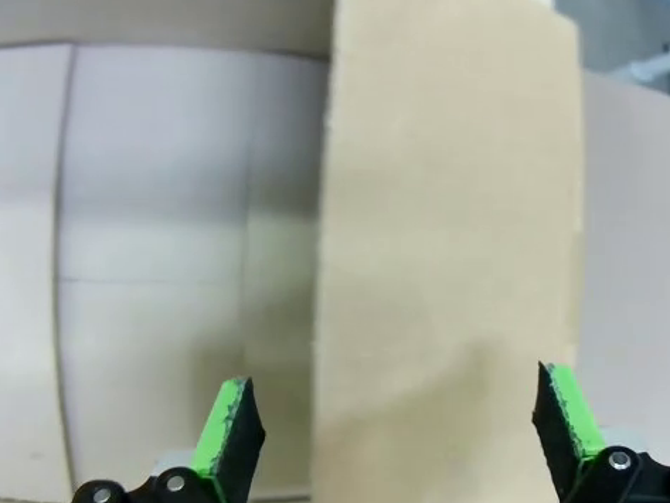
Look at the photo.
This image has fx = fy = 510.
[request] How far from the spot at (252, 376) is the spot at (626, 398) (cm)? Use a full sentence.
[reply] Going straight from the spot at (626, 398) to the spot at (252, 376) covers 27.5 cm.
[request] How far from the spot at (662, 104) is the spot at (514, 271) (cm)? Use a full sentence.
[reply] Going straight from the spot at (514, 271) to the spot at (662, 104) covers 29.0 cm.
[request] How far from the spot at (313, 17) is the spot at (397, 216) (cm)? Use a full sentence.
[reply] Going straight from the spot at (397, 216) to the spot at (313, 17) covers 12.1 cm.
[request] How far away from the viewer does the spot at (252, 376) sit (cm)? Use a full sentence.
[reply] The spot at (252, 376) is at a depth of 26.6 cm.
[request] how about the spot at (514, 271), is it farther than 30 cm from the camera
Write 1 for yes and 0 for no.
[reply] 0
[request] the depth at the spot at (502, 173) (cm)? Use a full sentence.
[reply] From the lens, the spot at (502, 173) is about 16.9 cm away.
